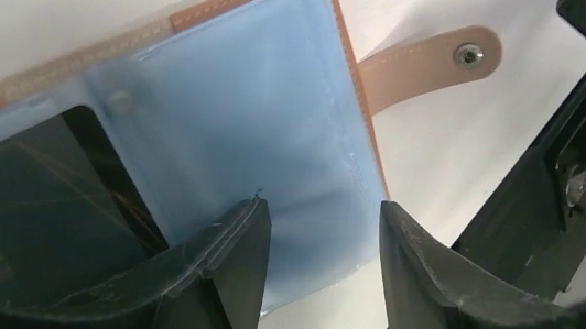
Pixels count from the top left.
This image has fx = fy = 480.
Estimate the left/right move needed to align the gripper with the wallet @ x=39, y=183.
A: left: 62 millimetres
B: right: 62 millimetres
A
